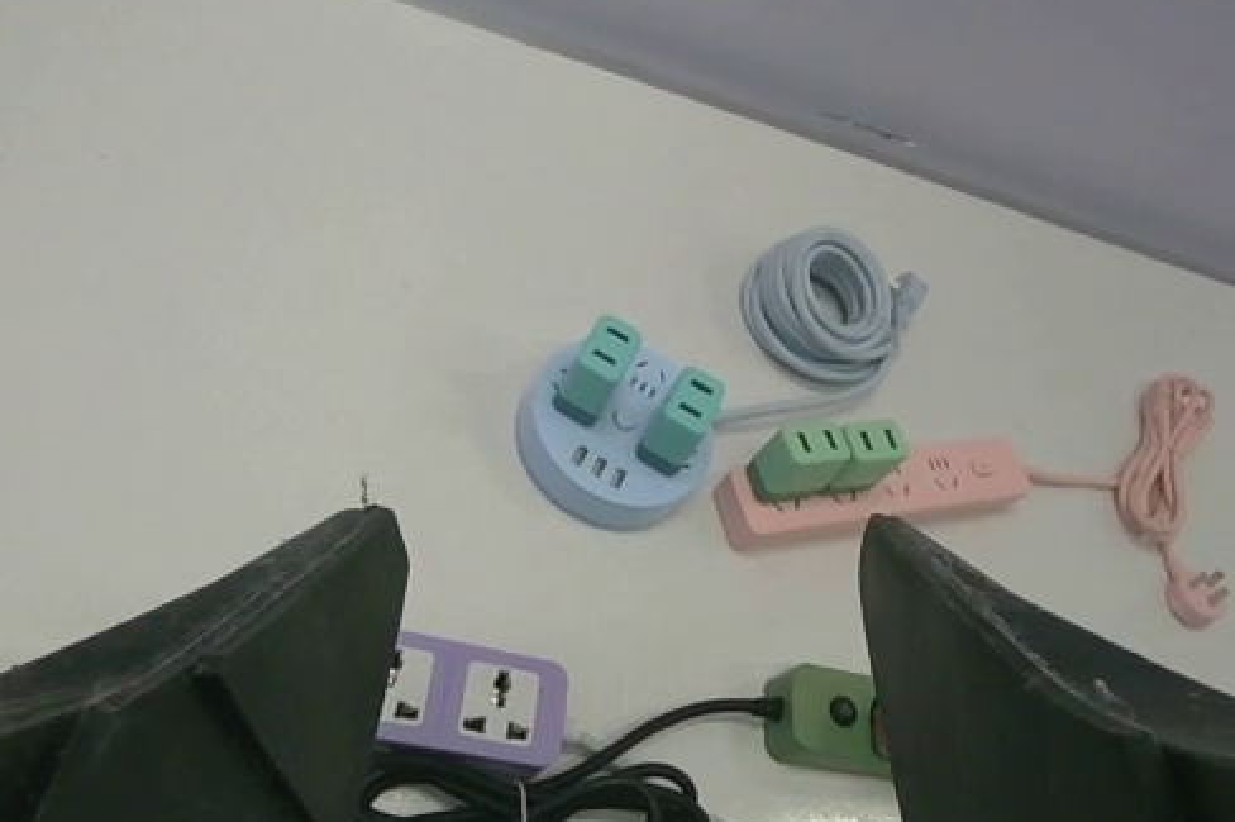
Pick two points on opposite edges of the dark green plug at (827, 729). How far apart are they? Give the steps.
Actual span ~ 4.9 cm
Edges: (822, 767), (836, 672)
Span in pixels = sqrt((836 - 822)**2 + (767 - 672)**2) = 96 px
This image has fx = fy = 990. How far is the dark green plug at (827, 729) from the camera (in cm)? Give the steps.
Depth = focal length * actual span / span in pixels = 990 * 4.9 / 96 = 50.5 cm
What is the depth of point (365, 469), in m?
0.504
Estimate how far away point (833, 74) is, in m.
0.802
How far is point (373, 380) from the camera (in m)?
0.532
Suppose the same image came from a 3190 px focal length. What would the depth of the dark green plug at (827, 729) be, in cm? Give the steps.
Depth = focal length * actual span / span in pixels = 3190 * 4.9 / 96 = 162.8 cm
